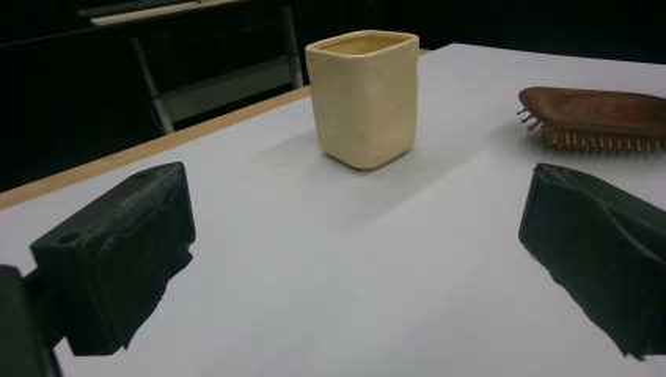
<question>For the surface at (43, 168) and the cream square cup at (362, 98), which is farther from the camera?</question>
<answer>The more distant is the surface at (43, 168).</answer>
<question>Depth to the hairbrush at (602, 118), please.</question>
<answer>Approximately 30.9 cm.</answer>
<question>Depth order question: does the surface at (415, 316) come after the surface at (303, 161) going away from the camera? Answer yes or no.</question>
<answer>no</answer>
